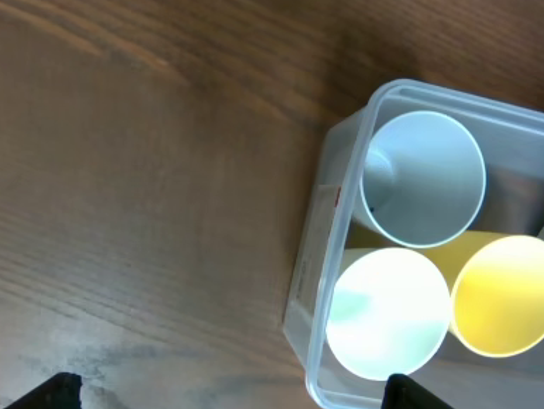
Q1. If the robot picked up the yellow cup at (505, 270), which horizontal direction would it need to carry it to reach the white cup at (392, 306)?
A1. Left.

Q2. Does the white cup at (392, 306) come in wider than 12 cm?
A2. No.

